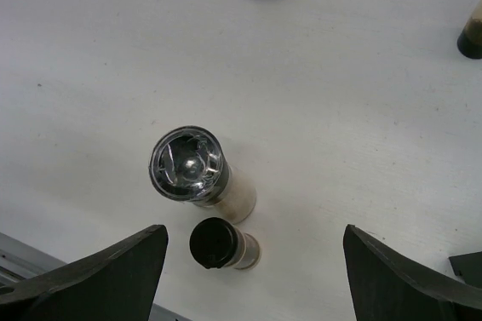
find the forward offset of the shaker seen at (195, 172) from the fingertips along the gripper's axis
Approximately 3.8 inches

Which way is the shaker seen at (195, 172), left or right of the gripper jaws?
Left

